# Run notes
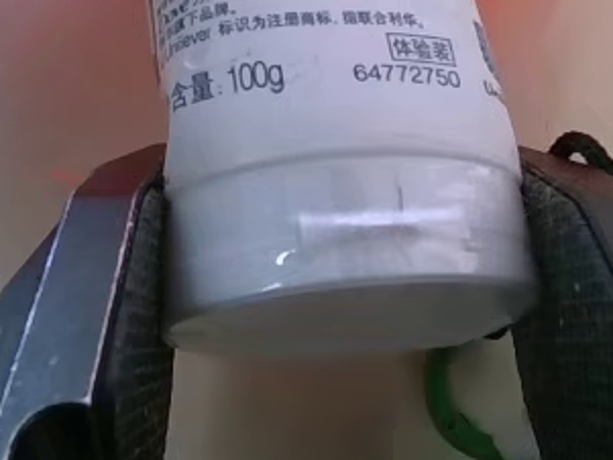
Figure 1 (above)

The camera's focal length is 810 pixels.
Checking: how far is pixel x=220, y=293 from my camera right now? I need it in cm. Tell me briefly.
7.0 centimetres.
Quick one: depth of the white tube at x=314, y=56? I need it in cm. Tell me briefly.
7.4 centimetres, roughly.
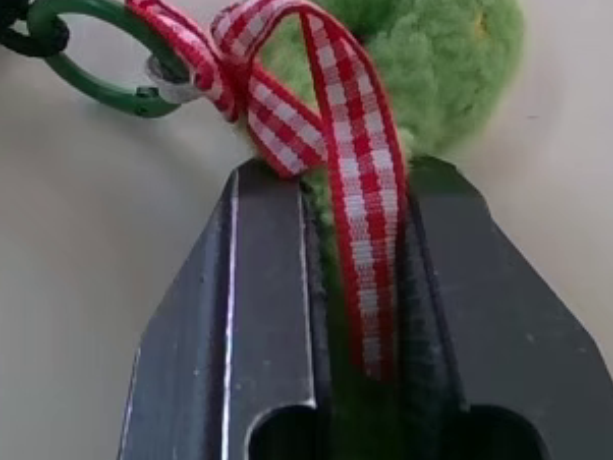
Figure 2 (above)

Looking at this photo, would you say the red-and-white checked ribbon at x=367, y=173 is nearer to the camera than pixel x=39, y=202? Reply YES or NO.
YES
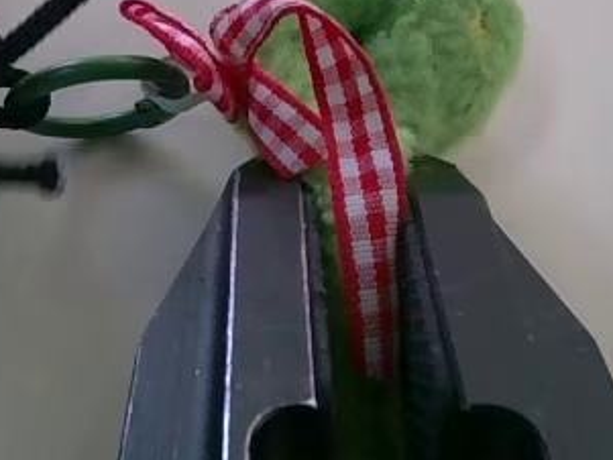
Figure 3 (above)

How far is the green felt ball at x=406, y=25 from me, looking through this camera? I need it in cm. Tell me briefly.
Estimated at 9.3 centimetres.
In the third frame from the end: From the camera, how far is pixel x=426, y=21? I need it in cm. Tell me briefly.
About 7.9 centimetres.
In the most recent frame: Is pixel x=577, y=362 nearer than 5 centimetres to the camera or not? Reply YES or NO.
NO
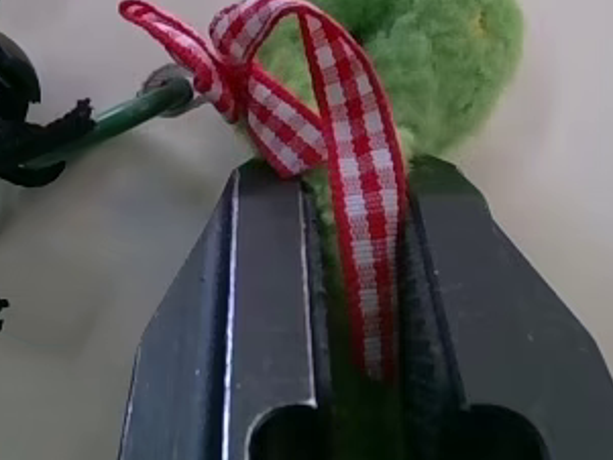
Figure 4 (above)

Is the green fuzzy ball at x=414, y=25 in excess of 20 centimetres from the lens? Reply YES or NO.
NO
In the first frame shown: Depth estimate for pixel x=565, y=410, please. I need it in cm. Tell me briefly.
Looks like 7.5 centimetres.
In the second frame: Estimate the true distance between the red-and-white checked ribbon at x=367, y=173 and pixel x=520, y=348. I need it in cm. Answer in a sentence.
It comes to 2.2 centimetres.
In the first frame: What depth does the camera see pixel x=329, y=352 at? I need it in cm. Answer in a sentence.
It's about 9.0 centimetres away.
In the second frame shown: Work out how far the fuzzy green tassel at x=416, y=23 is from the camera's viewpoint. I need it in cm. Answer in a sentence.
It's 9.3 centimetres away.
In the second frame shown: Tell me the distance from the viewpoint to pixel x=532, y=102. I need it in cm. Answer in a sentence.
It's 11.2 centimetres away.
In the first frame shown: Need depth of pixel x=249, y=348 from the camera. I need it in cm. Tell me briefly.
8.6 centimetres.
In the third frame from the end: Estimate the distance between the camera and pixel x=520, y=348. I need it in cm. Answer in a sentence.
Pixel x=520, y=348 sits about 6.4 centimetres away.
